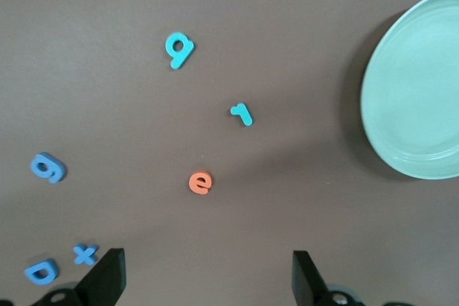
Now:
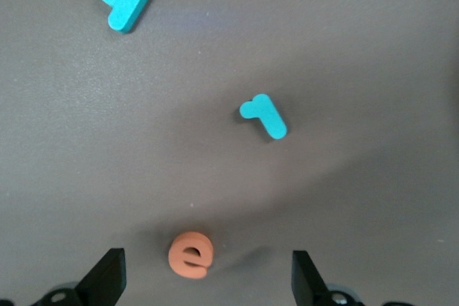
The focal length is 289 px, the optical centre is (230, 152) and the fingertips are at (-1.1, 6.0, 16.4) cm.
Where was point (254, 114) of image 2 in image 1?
[237, 112]
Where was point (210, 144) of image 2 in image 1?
[214, 126]
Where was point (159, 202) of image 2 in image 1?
[186, 153]
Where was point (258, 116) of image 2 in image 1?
[239, 114]
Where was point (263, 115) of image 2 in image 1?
[241, 113]
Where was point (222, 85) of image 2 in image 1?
[222, 98]
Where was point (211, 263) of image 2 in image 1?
[210, 186]
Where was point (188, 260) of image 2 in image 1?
[199, 184]
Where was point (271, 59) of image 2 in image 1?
[247, 86]
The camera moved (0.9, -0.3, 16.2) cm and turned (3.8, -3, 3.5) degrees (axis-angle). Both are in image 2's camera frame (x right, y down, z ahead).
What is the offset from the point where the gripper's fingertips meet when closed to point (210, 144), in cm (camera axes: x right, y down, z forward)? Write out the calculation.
In image 1: (214, 126)
Lens distortion: small
Without the rotation = (214, 126) rotated by (-3.8, 3, -3.5) degrees = (228, 146)
Parallax in x = 228 − 210 = 18 px
Pixels from centre = 228 − 230 = -2 px
Depth = (focal length × move right − pixels from centre × move ahead) / parallax = (289 × 0.9 − (-2) × 16.2) / 18 = (260.1 − (-32.4)) / 18 = 292.5 / 18 = 16.2 cm
Right of the camera = (x − centre x) × depth / focal length = (210 − 230) × 16.2 / 289 = -1.1 cm
Down from the camera = (y − centre y) × depth / focal length = (144 − 152) × 16.2 / 289 = -0.4 cm
Offset = (right, down, depth) − fingertips = (-1.1, -0.4, 16.2) − (-1.1, 6.0, 16.4) = (0.0, -6.4, -0.2) cm
Between the fingers? no
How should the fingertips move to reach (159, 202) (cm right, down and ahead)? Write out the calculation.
In image 1: (186, 153)
Lens distortion: small
Without the rotation = (186, 153) rotated by (-3.8, 3, -3.5) degrees = (202, 174)
Parallax in x = 202 − 159 = 43 px
Pixels from centre = 202 − 230 = -28 px
Depth = (focal length × move right − pixels from centre × move ahead) / parallax = (289 × 0.9 − (-28) × 16.2) / 43 = (260.1 − (-453.6)) / 43 = 713.7 / 43 = 16.6 cm
Right of the camera = (x − centre x) × depth / focal length = (159 − 230) × 16.6 / 289 = -4.1 cm
Down from the camera = (y − centre y) × depth / focal length = (202 − 152) × 16.6 / 289 = 2.9 cm
Offset = (right, down, depth) − fingertips = (-4.1, 2.9, 16.6) − (-1.1, 6.0, 16.4) = (-3.0, -3.1, 0.2) cm
Between the fingers? no
